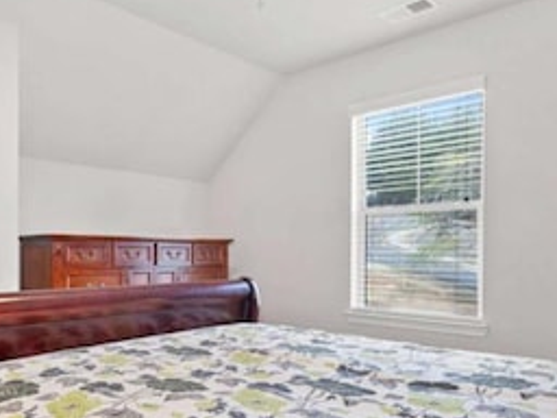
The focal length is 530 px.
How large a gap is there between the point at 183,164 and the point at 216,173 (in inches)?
14.4

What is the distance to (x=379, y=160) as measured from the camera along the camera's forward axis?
12.7 feet

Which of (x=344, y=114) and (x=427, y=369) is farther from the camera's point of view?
(x=344, y=114)

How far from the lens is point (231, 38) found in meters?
3.66

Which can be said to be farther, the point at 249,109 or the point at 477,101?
the point at 249,109

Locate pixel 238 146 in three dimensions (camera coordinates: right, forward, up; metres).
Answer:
(-0.38, 4.75, 0.52)

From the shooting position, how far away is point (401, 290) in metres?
3.70

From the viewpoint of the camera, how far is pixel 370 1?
318 cm

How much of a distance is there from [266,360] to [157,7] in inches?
95.3

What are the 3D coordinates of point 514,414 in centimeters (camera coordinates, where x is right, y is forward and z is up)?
(50, 114, -44)

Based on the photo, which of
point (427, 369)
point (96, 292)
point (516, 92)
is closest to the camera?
point (427, 369)

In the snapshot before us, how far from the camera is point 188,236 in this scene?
15.9 feet

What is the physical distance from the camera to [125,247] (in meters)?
3.74

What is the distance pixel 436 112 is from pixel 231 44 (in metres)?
1.45

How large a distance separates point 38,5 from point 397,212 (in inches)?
101

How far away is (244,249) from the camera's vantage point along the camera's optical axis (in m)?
4.61

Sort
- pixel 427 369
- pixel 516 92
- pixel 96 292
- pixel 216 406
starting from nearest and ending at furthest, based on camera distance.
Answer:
pixel 216 406 → pixel 427 369 → pixel 96 292 → pixel 516 92

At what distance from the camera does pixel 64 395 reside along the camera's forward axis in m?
1.12

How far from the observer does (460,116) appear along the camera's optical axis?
139 inches

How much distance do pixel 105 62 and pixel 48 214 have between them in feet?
4.04

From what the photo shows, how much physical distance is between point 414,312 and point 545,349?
2.65 feet

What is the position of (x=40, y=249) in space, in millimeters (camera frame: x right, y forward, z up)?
(-1580, 3391, -276)

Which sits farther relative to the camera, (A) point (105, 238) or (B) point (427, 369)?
(A) point (105, 238)
